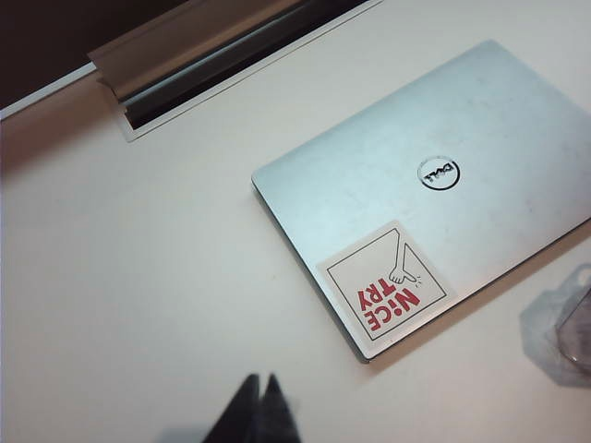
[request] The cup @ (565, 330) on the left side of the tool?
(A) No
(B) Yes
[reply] (A)
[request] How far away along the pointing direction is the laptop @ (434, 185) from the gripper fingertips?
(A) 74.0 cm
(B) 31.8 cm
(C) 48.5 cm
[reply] (B)
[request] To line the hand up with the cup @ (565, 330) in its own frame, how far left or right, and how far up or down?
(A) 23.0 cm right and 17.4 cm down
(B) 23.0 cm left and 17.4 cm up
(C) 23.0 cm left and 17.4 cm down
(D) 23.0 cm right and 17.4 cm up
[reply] (A)
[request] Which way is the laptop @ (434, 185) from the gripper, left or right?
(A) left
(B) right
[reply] (B)
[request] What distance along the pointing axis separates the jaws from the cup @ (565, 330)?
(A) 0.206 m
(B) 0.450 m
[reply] (A)
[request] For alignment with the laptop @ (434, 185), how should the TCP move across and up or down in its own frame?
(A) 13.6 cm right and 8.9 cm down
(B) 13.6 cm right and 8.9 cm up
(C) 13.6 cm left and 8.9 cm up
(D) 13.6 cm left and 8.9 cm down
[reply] (A)
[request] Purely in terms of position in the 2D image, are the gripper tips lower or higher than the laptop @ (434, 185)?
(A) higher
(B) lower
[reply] (B)
